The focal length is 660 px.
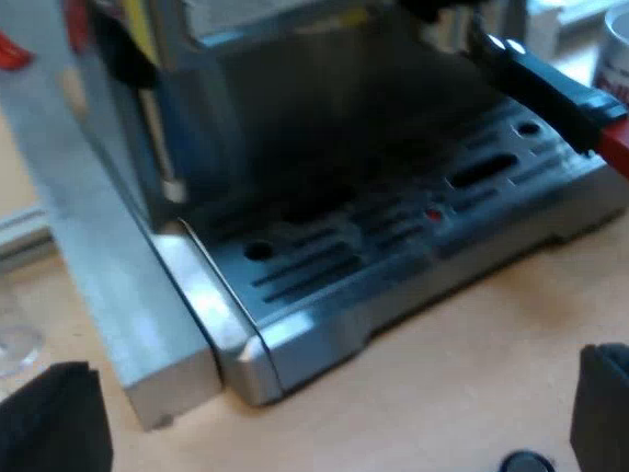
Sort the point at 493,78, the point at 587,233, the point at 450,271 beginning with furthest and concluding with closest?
1. the point at 587,233
2. the point at 450,271
3. the point at 493,78

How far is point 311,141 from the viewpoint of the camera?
0.47 metres

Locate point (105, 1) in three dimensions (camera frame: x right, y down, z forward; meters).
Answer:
(-0.091, -0.102, 0.297)

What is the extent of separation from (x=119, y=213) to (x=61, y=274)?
0.246ft

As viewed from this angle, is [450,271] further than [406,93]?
No

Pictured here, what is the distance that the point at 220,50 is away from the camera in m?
0.26

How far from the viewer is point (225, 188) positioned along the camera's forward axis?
0.45 m

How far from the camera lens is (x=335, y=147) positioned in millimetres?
485

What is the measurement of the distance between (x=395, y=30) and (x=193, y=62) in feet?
0.74

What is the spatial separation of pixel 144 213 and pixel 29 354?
4.67 inches

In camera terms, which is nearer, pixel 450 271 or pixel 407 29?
pixel 450 271

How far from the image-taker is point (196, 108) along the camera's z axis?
405mm

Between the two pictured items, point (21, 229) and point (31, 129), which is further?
point (31, 129)

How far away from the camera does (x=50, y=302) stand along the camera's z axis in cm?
47.5

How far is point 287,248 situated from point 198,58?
178 mm

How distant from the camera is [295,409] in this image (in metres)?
0.40

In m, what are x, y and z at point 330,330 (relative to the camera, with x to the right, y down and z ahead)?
(0.009, 0.055, 0.387)

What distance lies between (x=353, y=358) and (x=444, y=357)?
5.8 cm

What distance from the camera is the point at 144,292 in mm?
408

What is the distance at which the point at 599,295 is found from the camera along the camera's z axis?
44.7cm

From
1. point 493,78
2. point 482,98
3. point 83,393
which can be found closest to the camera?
point 83,393

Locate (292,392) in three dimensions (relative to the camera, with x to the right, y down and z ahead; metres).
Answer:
(-0.014, 0.097, 0.409)

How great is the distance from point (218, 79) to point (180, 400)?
0.19m
